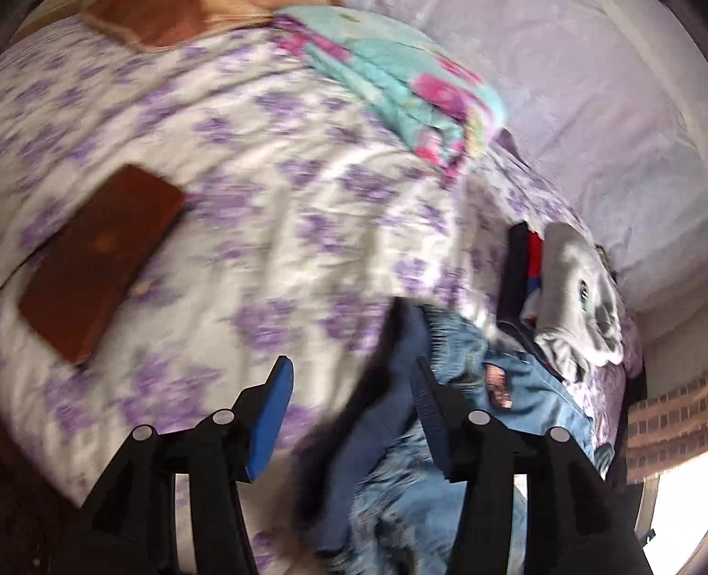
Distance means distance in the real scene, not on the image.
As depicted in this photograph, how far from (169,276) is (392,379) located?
197 millimetres

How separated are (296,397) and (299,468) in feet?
0.173

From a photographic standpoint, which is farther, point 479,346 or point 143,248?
point 479,346

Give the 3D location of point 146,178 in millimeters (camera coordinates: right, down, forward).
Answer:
(-174, -93, 179)

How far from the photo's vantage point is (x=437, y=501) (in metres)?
0.198

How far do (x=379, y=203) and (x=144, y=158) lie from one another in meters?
0.254

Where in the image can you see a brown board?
(99, 263)

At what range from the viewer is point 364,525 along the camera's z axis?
0.173m

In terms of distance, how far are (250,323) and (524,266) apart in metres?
0.426

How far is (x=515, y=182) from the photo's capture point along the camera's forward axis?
2.054 feet

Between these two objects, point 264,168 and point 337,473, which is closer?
point 337,473

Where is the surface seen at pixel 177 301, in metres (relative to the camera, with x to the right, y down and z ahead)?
(-0.122, 0.009, 0.170)

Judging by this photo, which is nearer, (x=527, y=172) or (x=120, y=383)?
(x=120, y=383)

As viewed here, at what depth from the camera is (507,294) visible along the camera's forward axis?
39.6cm

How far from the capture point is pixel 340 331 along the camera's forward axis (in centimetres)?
22.7

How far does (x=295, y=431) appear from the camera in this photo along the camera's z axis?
6.88 inches

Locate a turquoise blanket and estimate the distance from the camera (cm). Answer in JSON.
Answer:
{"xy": [400, 92], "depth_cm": 37.3}

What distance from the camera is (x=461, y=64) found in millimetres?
518

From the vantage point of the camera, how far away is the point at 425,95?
1.182ft
